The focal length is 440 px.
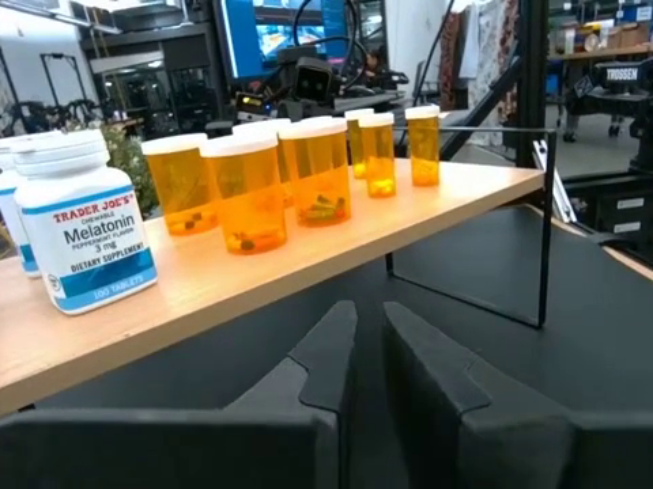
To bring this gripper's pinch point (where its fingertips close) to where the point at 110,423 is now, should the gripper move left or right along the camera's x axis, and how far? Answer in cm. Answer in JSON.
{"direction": "left", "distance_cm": 2.7}

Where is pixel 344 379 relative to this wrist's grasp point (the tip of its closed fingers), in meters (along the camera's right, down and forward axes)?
(-0.007, 0.001, -0.042)

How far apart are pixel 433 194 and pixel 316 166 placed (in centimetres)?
10.2

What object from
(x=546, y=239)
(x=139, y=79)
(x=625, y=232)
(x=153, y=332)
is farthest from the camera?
(x=139, y=79)

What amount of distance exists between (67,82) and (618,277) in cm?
452.6

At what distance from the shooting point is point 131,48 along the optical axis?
3.722 m

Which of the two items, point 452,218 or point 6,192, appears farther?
point 452,218

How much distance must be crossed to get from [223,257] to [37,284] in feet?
0.361

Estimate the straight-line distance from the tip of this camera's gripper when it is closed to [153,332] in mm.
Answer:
117

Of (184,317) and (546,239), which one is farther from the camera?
(546,239)

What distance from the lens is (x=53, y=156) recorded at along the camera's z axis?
19.2cm

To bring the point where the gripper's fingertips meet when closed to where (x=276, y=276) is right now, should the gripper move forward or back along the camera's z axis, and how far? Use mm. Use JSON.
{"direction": "forward", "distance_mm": 115}

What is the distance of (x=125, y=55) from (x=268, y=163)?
13.644 ft

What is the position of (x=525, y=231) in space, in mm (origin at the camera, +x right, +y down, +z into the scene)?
(281, -18, 620)

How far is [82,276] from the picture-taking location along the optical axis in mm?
202

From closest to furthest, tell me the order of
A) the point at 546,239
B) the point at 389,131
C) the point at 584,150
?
the point at 389,131, the point at 546,239, the point at 584,150

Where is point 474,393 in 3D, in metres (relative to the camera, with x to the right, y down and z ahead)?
(0.021, 0.021, 0.062)

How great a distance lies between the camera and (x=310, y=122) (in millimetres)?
284

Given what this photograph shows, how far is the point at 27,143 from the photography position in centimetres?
18.9

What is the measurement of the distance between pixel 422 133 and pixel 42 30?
15.245ft

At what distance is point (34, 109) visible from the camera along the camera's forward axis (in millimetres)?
3768

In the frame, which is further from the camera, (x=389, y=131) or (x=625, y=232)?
(x=625, y=232)

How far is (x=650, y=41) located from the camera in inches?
155.20

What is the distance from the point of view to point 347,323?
0.089 metres

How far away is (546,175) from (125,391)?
40.0cm

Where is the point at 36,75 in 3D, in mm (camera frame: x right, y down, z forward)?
(-2582, -1506, 3881)

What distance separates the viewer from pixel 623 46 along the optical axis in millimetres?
4100
